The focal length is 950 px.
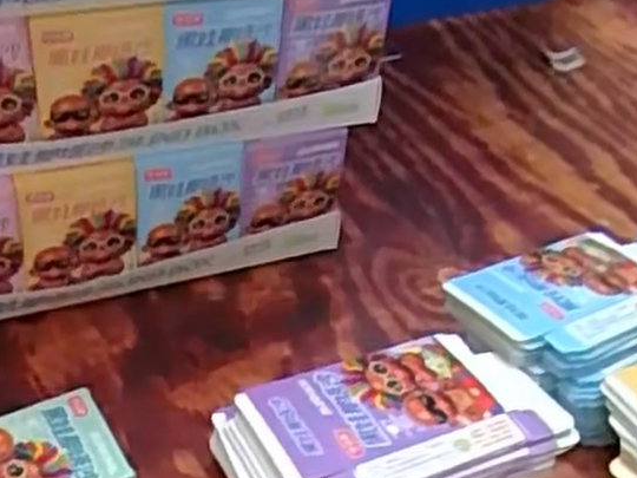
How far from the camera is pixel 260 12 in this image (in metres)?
0.497

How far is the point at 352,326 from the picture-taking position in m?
0.578

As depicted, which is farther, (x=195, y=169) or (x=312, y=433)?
(x=195, y=169)

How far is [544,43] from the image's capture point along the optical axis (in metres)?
0.928

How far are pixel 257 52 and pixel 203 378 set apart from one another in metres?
0.183

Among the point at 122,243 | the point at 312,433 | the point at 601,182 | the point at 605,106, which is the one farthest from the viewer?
the point at 605,106

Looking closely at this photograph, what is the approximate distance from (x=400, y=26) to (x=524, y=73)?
121 mm

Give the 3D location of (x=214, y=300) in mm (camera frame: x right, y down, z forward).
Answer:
(-65, 38, 585)

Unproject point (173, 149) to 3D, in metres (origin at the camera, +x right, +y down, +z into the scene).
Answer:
(-0.081, -0.050, 0.531)

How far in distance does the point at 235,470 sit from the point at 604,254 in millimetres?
269

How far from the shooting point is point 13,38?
45.8 centimetres

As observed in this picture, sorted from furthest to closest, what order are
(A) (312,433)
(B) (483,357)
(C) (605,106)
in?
(C) (605,106)
(B) (483,357)
(A) (312,433)

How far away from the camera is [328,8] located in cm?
51.9

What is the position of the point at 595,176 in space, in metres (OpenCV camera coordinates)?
(0.209, -0.047, 0.726)

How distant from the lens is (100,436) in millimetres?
472

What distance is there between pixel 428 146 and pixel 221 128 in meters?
0.251

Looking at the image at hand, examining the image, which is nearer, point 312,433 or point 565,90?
point 312,433

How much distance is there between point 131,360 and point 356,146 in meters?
0.275

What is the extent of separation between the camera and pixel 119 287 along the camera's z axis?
22.39 inches

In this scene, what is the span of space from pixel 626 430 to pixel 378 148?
0.327 m

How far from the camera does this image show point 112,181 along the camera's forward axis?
0.527 m

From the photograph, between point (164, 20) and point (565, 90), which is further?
point (565, 90)

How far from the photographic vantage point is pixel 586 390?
500mm
